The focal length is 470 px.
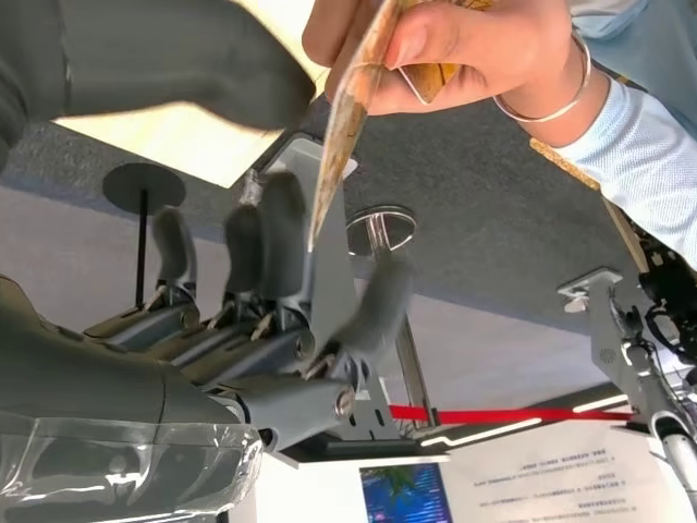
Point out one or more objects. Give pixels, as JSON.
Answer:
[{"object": "ID card", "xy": [343, 121]}]

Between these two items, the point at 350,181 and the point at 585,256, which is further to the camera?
the point at 585,256

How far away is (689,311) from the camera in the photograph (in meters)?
1.654

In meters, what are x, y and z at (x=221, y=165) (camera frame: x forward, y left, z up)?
(0.564, 0.156, 0.118)

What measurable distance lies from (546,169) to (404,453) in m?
1.451

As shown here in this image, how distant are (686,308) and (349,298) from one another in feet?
3.748

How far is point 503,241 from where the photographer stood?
2652mm

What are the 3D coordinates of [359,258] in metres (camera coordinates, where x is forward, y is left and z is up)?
(2.475, -0.054, 0.014)

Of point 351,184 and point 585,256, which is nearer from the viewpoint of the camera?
point 351,184

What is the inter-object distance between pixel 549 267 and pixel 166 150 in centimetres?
289.8

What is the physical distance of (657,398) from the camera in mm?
1624

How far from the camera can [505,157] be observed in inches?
78.66

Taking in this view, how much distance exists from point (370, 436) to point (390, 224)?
4.131 ft

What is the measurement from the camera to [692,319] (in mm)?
1637

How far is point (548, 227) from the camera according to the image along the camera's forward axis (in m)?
2.586

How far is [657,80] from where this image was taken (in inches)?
21.91

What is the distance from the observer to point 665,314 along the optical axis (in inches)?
67.46
